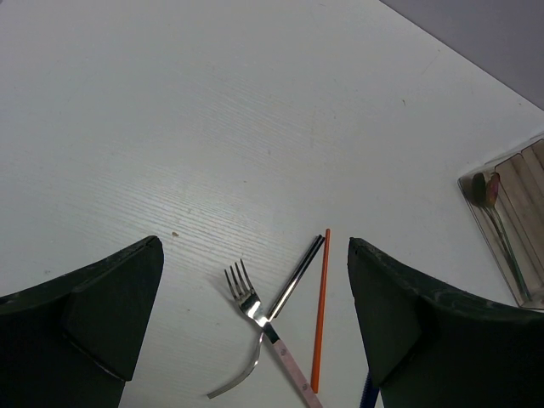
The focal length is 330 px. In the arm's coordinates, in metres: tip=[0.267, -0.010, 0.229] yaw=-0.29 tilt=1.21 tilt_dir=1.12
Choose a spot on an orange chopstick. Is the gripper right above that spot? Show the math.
Orange chopstick: pixel (316, 367)
Going straight down, the gripper lands at: (178, 278)
Error right in the picture: about 0.159 m
Error up in the picture: about -0.092 m
Picture right, in the arm's axes = (cos(yaw), sin(yaw)) = (cos(-0.29), sin(-0.29)) = (0.958, -0.286)
Picture up, in the arm's axes = (-sin(yaw), cos(yaw)) = (0.286, 0.958)
Move = error right * picture right + error up * picture up = 0.159 * (0.958, -0.286) + (-0.092) * (0.286, 0.958) = (0.126, -0.134) m
Target = tip + move = (0.267, -0.010) + (0.126, -0.134) = (0.393, -0.144) m
Length of the move = sqrt(0.126^2 + (-0.134)^2) = 0.184 m
Lined up (within 0.02 m)? 0.184 >= 0.02, so no
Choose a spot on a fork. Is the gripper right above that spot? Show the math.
Fork: pixel (246, 297)
Going straight down, the gripper lands at: (178, 278)
Error right in the picture: about 0.073 m
Error up in the picture: about -0.018 m
Picture right, in the arm's axes = (cos(yaw), sin(yaw)) = (cos(-0.29), sin(-0.29)) = (0.958, -0.286)
Picture up, in the arm's axes = (-sin(yaw), cos(yaw)) = (0.286, 0.958)
Move = error right * picture right + error up * picture up = 0.073 * (0.958, -0.286) + (-0.018) * (0.286, 0.958) = (0.065, -0.038) m
Target = tip + move = (0.267, -0.010) + (0.065, -0.038) = (0.332, -0.048) m
Length of the move = sqrt(0.065^2 + (-0.038)^2) = 0.075 m
Lined up (within 0.02 m)? 0.075 >= 0.02, so no
